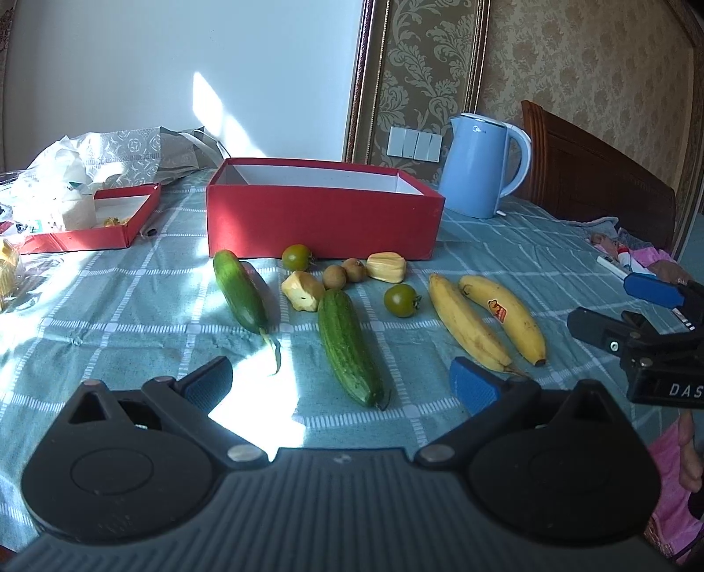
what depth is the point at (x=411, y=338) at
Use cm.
31.8 centimetres
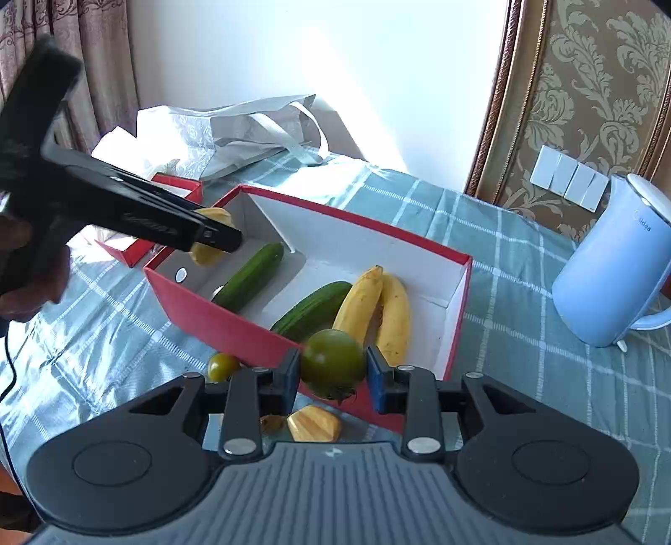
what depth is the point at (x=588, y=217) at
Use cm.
51.6 centimetres
